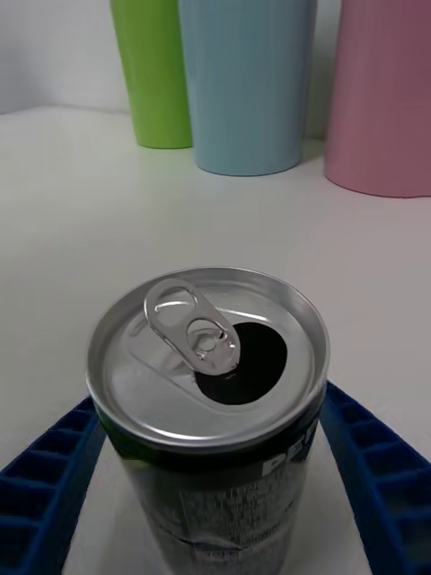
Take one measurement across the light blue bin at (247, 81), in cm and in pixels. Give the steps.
Actual span ≈ 14.1 cm
Edges: (188, 87), (307, 87)
Apparent span = 307 - 188 = 119 px
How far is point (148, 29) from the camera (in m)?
0.46
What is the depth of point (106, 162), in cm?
52.8
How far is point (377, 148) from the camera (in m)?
0.34
